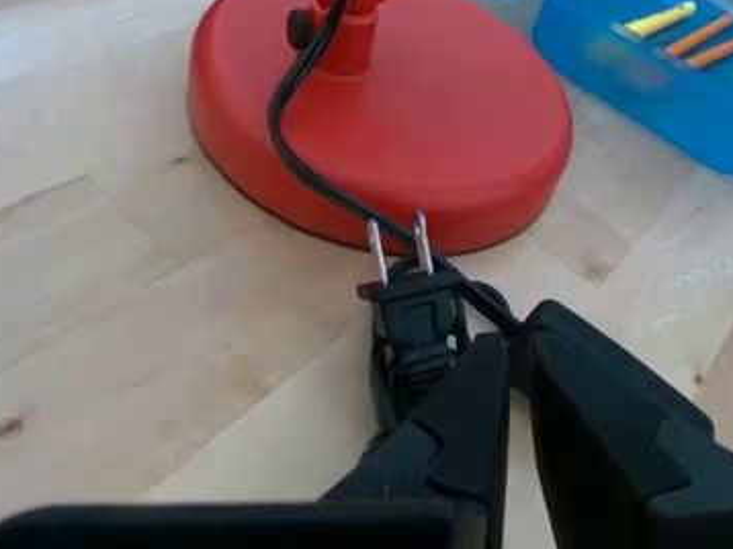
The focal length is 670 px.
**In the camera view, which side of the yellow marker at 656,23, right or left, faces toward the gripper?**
Left.

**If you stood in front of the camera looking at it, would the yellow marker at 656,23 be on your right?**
No.

